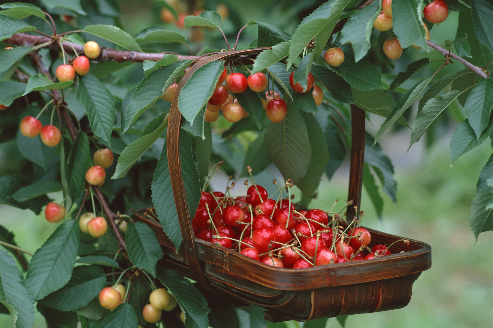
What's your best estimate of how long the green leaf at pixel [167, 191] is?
I'd put the green leaf at pixel [167, 191] at 11.5 centimeters.

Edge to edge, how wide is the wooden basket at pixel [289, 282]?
Looks like 19.4 centimeters.

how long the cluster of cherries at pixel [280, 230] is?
20.5 centimeters.

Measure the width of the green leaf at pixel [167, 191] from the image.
4.6 centimeters or so.

